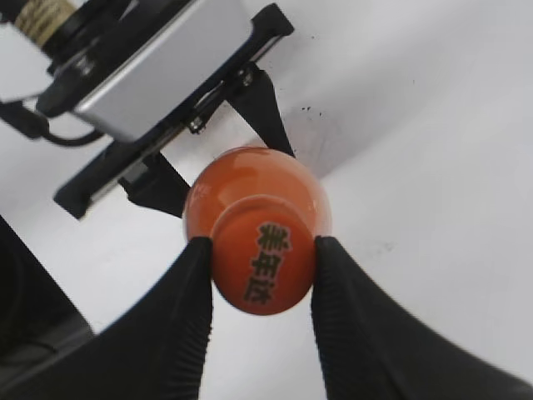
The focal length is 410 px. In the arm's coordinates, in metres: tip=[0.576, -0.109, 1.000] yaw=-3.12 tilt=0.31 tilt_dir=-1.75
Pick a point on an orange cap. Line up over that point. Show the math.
Orange cap: at (261, 262)
Where the gripper would land: (264, 271)
Offset right in the image ≈ -0.001 m
Offset up in the image ≈ 0.006 m
Image right, in the arm's axes = (cos(yaw), sin(yaw)) = (cos(-3.12), sin(-3.12)) = (-1.000, -0.022)
Image up, in the arm's axes = (-sin(yaw), cos(yaw)) = (0.022, -1.000)
Move = offset right × image right + offset up × image up = -0.001 × (-1.000, -0.022) + 0.006 × (0.022, -1.000) = (0.001, -0.006) m
New position = tip + move = (0.576, -0.109) + (0.001, -0.006) = (0.577, -0.115) m
Distance to move = √(0.001² + (-0.006)²) = 0.006 m
Lined up before moving (within 0.02 m)? 0.006 < 0.02, so yes
